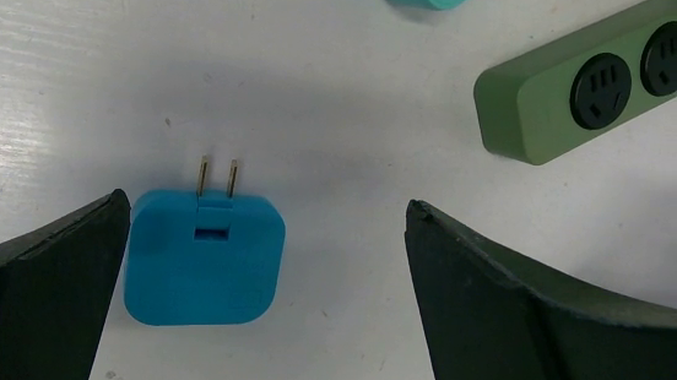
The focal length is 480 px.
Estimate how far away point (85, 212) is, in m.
0.125
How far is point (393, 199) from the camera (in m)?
0.240
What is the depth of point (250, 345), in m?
0.235
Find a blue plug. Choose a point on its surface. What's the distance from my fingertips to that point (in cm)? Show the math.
Where the fingertips would meet: pixel (266, 208), depth ≈ 14.9 cm
Blue plug: pixel (205, 258), depth ≈ 19.8 cm
Ahead = object depth − fingertip depth = 19.8 − 14.9 = 4.9 cm
Right of the fingertips ≈ -2.7 cm
Down from the fingertips ≈ 2.6 cm
Distance = √(ahead² + right² + down²) = √(4.9² + (-2.7)² + 2.6²) = 6.2 cm
